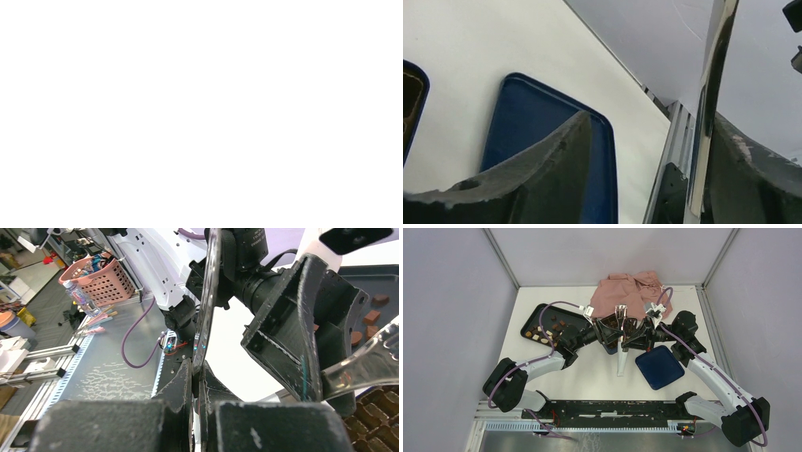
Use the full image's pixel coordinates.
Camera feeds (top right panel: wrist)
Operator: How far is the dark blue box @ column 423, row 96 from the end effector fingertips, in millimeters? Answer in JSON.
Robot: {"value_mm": 230}
